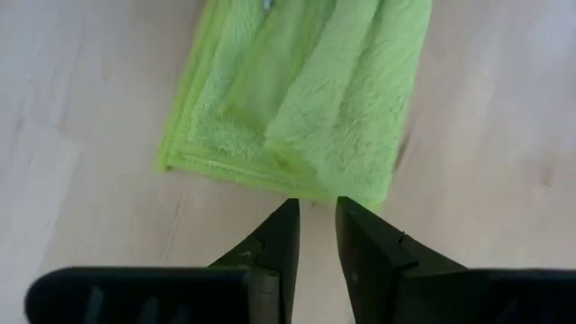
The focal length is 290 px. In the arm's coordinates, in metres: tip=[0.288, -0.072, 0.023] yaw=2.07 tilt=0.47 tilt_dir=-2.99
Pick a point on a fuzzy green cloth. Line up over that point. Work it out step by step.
Fuzzy green cloth: at (286, 121)
Spot straight below the gripper: (304, 211)
Error right in the picture ~ -0.011 m
Error up in the picture ~ 0.037 m
Picture right, in the arm's axes = (cos(yaw), sin(yaw)) = (cos(2.07), sin(2.07)) = (-0.479, 0.878)
Picture up, in the arm's axes = (-sin(yaw), cos(yaw)) = (-0.878, -0.479)
Move = error right * picture right + error up * picture up = -0.011 * (-0.479, 0.878) + 0.037 * (-0.878, -0.479) = (-0.027, -0.027) m
Target = tip + move = (0.288, -0.072) + (-0.027, -0.027) = (0.261, -0.099) m
Distance to move = sqrt((-0.027)**2 + (-0.027)**2) = 0.038 m
Lined up already (within 0.02 m)? 0.038 >= 0.02, so no
